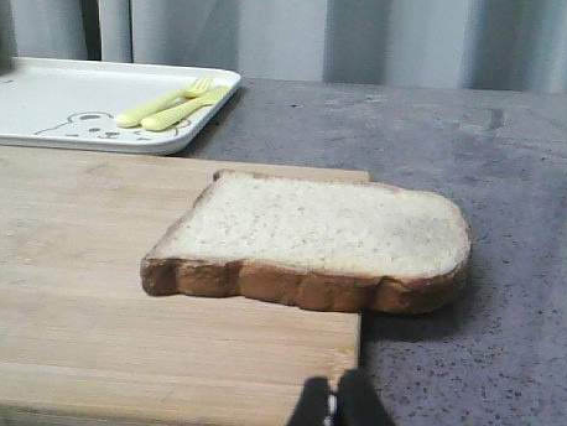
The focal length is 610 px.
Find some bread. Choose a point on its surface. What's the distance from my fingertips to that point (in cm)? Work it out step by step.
Where the fingertips would meet: at (346, 420), depth: about 11.7 cm
Bread: at (318, 245), depth: about 26.9 cm
Forward = object depth - fingertip depth = 26.9 - 11.7 = 15.2 cm
Right of the fingertips: about -0.8 cm
Down from the fingertips: about -3.5 cm
Straight-line distance = sqrt(forward^2 + right^2 + down^2) = sqrt(15.2^2 + (-0.8)^2 + (-3.5)^2) = 15.6 cm
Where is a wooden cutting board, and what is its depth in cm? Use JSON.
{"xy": [57, 348], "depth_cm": 22.5}
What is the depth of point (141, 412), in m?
0.198
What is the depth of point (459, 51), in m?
0.692
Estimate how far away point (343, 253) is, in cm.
26.4
